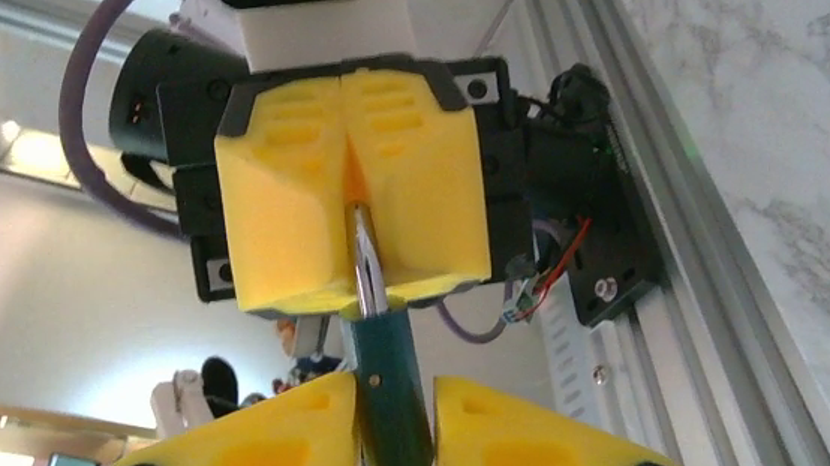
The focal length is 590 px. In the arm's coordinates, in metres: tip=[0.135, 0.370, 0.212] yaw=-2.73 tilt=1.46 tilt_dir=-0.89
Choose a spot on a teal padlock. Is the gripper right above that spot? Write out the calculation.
Teal padlock: at (393, 381)
Where the gripper would land: right of the image
Gap right in the image ≈ 0.012 m (as if seen from straight overhead; perspective puts the point's pixel left of the landing spot)
Gap up in the image ≈ -0.003 m
Image right, in the arm's axes = (cos(yaw), sin(yaw)) = (cos(-2.73), sin(-2.73)) = (-0.916, -0.400)
Image up, in the arm's axes = (-sin(yaw), cos(yaw)) = (0.400, -0.916)
Move = gap right · image right + gap up · image up = 0.012 · (-0.916, -0.400) + (-0.003) · (0.400, -0.916) = (-0.012, -0.002) m
Target = tip + move = (0.135, 0.370) + (-0.012, -0.002) = (0.123, 0.368) m
Distance to move = √((-0.012)² + (-0.002)²) = 0.012 m
Lined up (within 0.02 m)? 0.012 < 0.02, so yes
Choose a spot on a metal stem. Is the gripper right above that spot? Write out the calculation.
Metal stem: at (364, 261)
Where the gripper would land: right of the image
Gap right in the image ≈ 0.016 m (as if seen from straight overhead; perspective puts the point's pixel left of the landing spot)
Gap up in the image ≈ 0.012 m
Image right, in the arm's axes = (cos(yaw), sin(yaw)) = (cos(-2.73), sin(-2.73)) = (-0.916, -0.400)
Image up, in the arm's axes = (-sin(yaw), cos(yaw)) = (0.400, -0.916)
Move = gap right · image right + gap up · image up = 0.016 · (-0.916, -0.400) + 0.012 · (0.400, -0.916) = (-0.010, -0.017) m
Target = tip + move = (0.135, 0.370) + (-0.010, -0.017) = (0.125, 0.353) m
Distance to move = √((-0.010)² + (-0.017)²) = 0.01972 m
Lined up (within 0.02 m)? 0.01972 < 0.02, so yes
